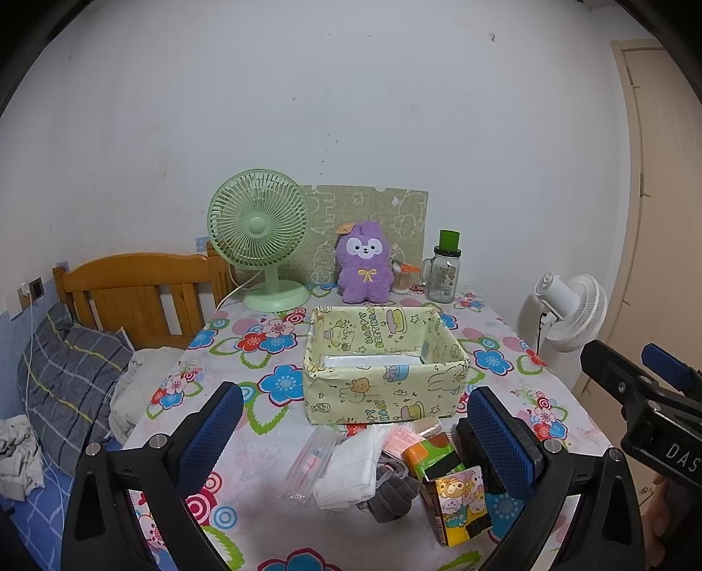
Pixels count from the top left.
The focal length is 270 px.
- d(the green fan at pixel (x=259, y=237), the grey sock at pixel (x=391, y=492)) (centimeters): 48.0
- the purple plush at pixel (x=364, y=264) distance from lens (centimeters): 65.8
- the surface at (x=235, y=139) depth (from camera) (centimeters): 59.0
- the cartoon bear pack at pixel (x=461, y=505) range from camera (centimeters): 18.3
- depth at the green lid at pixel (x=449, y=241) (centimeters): 63.3
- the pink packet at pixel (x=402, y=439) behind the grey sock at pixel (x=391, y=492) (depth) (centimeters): 7.3
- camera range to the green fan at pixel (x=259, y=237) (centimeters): 50.0
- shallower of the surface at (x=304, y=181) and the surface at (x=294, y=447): surface at (x=294, y=447)
